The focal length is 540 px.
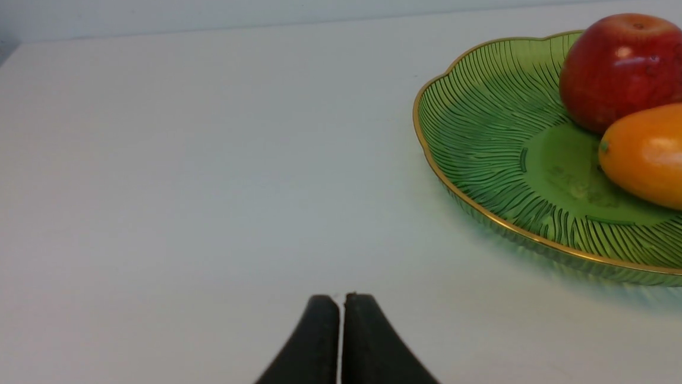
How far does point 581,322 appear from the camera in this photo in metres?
0.269

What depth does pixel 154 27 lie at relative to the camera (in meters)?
0.542

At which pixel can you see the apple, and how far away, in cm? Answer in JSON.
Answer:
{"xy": [624, 69], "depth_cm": 33.9}

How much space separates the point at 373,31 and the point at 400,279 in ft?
1.043

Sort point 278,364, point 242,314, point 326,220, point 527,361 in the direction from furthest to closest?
point 326,220 → point 242,314 → point 527,361 → point 278,364

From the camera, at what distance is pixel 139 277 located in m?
0.298

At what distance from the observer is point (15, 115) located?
0.434 meters

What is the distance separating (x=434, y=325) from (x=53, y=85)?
396mm

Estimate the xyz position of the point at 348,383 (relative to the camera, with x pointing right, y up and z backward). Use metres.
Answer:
(0.001, -0.035, -0.099)

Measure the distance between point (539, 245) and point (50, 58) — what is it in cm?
47.5

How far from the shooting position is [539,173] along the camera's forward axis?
0.353 meters

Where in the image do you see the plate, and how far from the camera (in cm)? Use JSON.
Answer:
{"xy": [481, 153], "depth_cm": 36.5}

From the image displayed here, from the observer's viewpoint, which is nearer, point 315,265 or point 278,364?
point 278,364

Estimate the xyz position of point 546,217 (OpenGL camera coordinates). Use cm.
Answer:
(12.2, -1.5, -32.1)

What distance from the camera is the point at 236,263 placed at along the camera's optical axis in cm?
30.5

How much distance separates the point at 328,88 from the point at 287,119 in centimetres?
5.5

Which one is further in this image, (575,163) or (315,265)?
(575,163)

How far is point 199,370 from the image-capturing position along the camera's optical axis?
0.252 m

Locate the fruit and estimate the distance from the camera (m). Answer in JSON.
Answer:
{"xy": [660, 155], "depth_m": 0.297}

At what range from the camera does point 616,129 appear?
12.59 inches
